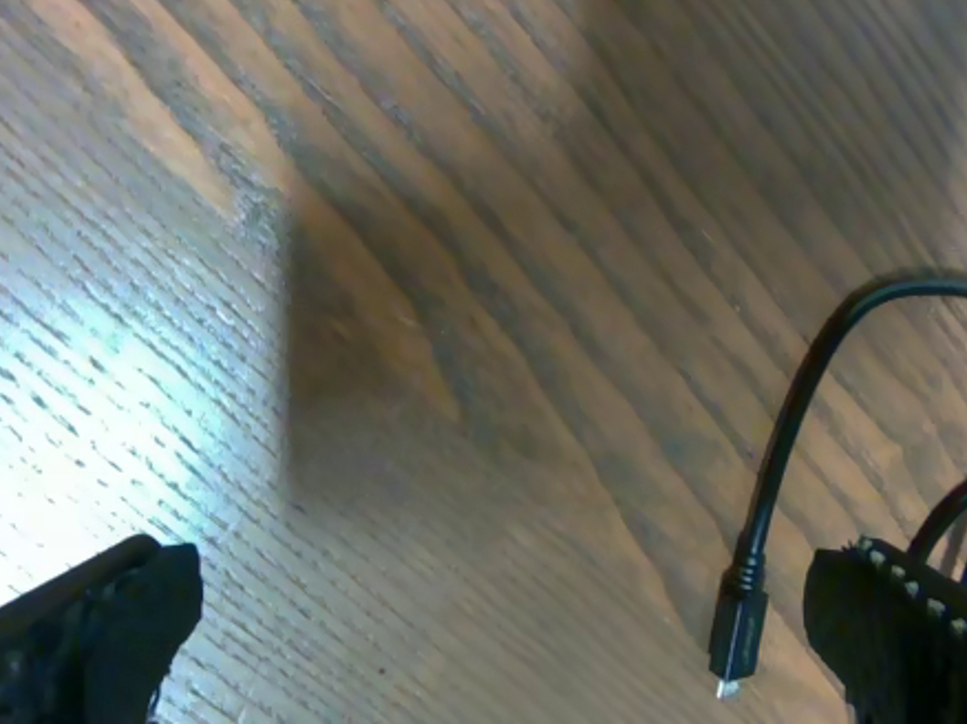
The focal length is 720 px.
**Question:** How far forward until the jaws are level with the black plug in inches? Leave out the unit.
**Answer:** 2.2

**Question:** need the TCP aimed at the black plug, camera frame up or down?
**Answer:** down

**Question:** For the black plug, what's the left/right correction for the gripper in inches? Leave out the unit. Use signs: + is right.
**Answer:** 2.3

